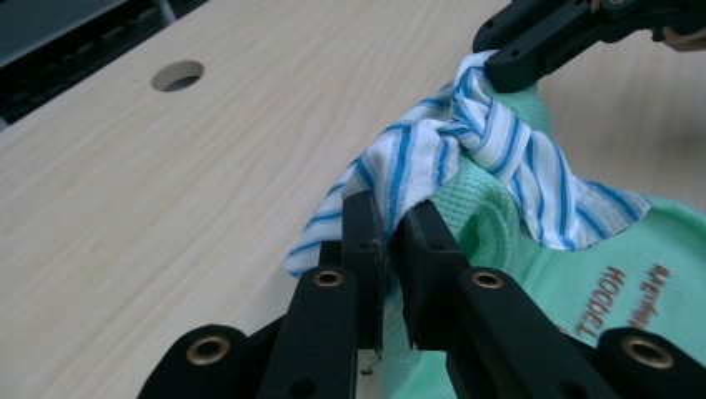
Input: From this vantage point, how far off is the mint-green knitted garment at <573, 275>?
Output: 19.1 cm
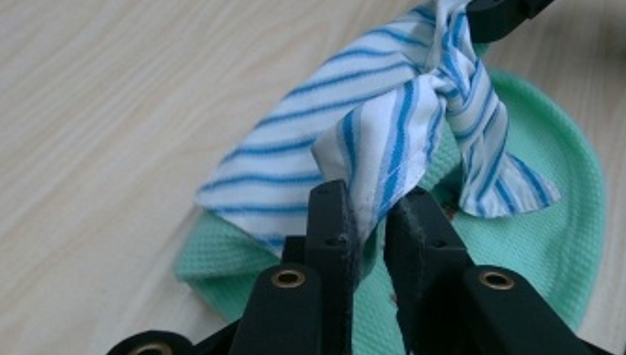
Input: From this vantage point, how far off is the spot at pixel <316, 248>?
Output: 7.5 cm
